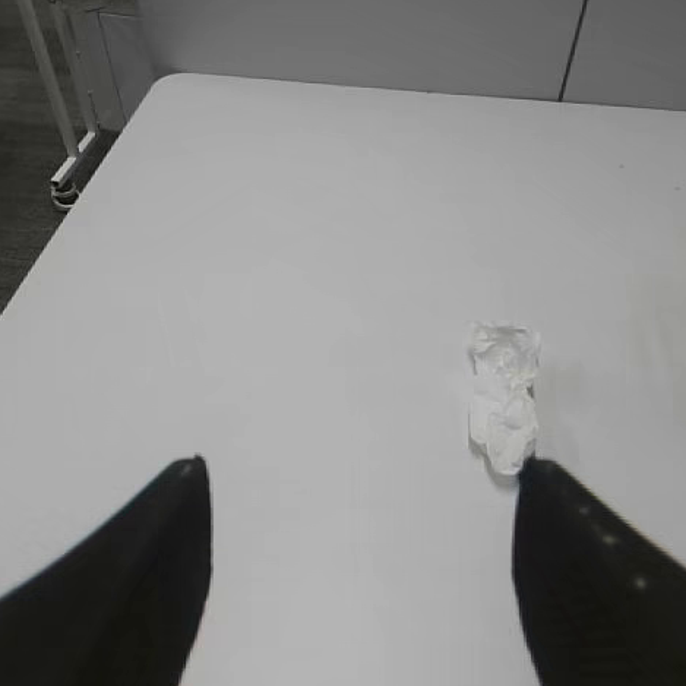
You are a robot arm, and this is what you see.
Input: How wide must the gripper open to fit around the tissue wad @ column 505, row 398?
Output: Roughly 3.7 centimeters.
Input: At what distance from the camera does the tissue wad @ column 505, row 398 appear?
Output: That's 42.5 centimeters.
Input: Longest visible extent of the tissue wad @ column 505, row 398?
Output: Roughly 9.5 centimeters at its longest.
